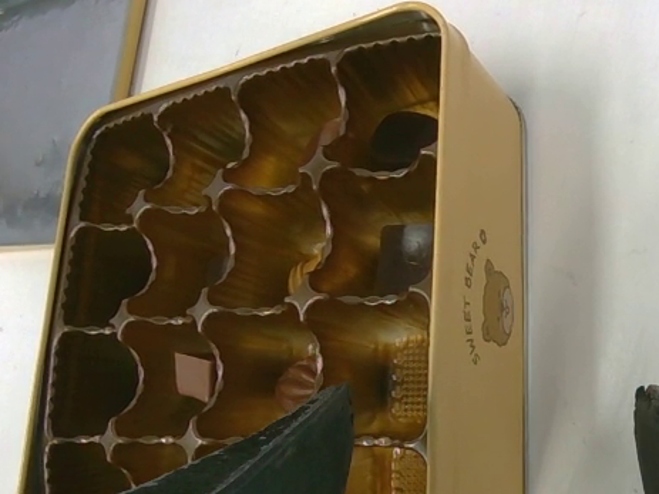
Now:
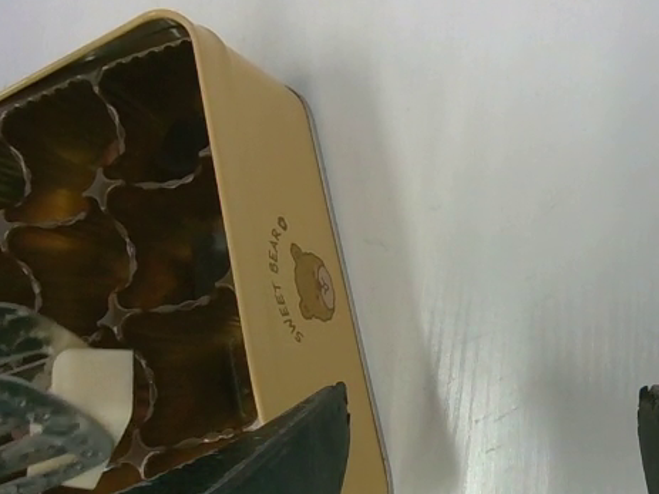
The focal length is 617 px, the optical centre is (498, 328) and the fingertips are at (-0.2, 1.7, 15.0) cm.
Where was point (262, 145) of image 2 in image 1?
[480, 154]
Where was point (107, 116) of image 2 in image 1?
[335, 96]
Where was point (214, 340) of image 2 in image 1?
[378, 337]
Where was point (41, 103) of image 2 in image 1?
[280, 74]
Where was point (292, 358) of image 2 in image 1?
[466, 379]
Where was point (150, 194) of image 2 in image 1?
[358, 180]
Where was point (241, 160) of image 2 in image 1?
[461, 166]
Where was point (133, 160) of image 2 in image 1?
[348, 143]
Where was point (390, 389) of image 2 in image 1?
[549, 431]
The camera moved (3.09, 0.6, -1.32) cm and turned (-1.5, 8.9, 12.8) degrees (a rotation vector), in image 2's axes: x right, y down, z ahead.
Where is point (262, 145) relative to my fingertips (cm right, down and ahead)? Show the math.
In image 1: (480, 154)
Lens distortion: small
With the camera's turn undone = (480, 154) rotated by (1.5, -8.9, -12.8) degrees = (342, 152)
Disparity in x = 342 - 262 = 80 px
Pixels from centre = 342 - 498 = -156 px
Depth = (focal length · move right - pixels from centre · move ahead) / disparity = (617 · 3.09 - (-156) · (-1.32)) / 80 = (1906.53 - 205.92) / 80 = 1700.61 / 80 = 21.3 cm
Right of the camera = (x - centre x) · depth / focal length = (262 - 498) · 21.3 / 617 = -8.1 cm
Down from the camera = (y - centre y) · depth / focal length = (145 - 328) · 21.3 / 617 = -6.3 cm
From the fingertips = (right, down, depth) - fingertips = (-8.1, -6.3, 21.3) - (-0.2, 1.7, 15.0) = (-7.9, -8.0, 6.3) cm
Between the fingers? no
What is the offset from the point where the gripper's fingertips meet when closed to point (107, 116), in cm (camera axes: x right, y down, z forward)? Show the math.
In image 1: (335, 96)
Lens distortion: small
With the camera's turn undone = (335, 96) rotated by (1.5, -8.9, -12.8) degrees = (172, 119)
Disparity in x = 172 - 107 = 65 px
Pixels from centre = 172 - 498 = -326 px
Depth = (focal length · move right - pixels from centre · move ahead) / disparity = (617 · 3.09 - (-326) · (-1.32)) / 65 = (1906.53 - 430.32) / 65 = 1476.21 / 65 = 22.7 cm
Right of the camera ≈ -14.5 cm
Down from the camera ≈ -7.9 cm
From the fingertips = (right, down, depth) - fingertips = (-14.5, -7.9, 22.7) - (-0.2, 1.7, 15.0) = (-14.3, -9.6, 7.7) cm
Between the fingers? no
